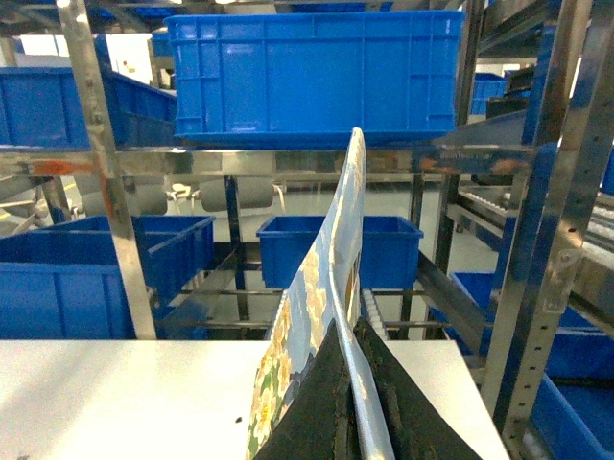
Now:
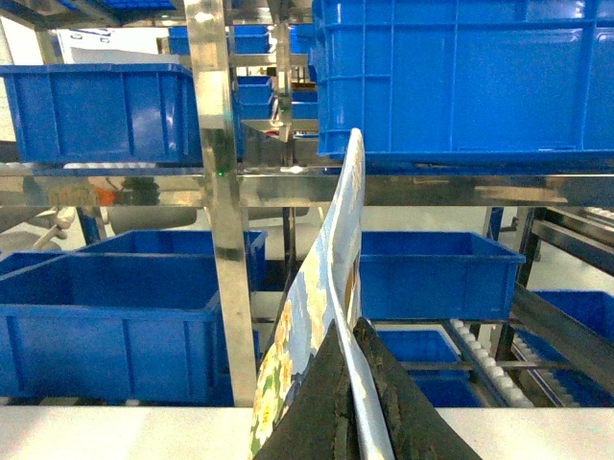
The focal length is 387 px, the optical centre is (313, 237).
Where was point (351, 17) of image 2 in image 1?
[187, 35]
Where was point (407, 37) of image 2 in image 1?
[230, 48]
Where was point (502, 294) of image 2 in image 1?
[408, 267]
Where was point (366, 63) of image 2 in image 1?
[200, 68]
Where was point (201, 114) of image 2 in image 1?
[84, 104]
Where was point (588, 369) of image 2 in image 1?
[458, 325]
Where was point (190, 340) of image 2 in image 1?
[107, 291]
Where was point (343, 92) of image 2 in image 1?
[187, 88]
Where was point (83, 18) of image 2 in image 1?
[43, 24]
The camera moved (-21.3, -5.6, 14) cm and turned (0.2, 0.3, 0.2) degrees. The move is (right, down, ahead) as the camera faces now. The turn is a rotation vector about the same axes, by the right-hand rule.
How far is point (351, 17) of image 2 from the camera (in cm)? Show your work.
In image 1: (187, 35)
Lens distortion: small
With the camera's turn undone = (187, 35) rotated by (-0.2, -0.3, -0.2) degrees = (184, 37)
Disparity in x = 184 - 351 = -167 px
Pixels from centre = 184 - 313 = -129 px
Depth = (focal length × move right - pixels from centre × move ahead) / disparity = (387 × (-21.3) - (-129) × 14) / (-167) = (-8243.1 - (-1806)) / (-167) = -6437.1 / (-167) = 38.5 cm
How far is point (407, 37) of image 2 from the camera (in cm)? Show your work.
In image 1: (230, 48)
Lens distortion: small
With the camera's turn undone = (230, 48) rotated by (-0.2, -0.3, -0.2) degrees = (227, 50)
Disparity in x = 227 - 407 = -180 px
Pixels from centre = 227 - 313 = -86 px
Depth = (focal length × move right - pixels from centre × move ahead) / disparity = (387 × (-21.3) - (-86) × 14) / (-180) = (-8243.1 - (-1204)) / (-180) = -7039.1 / (-180) = 39.1 cm
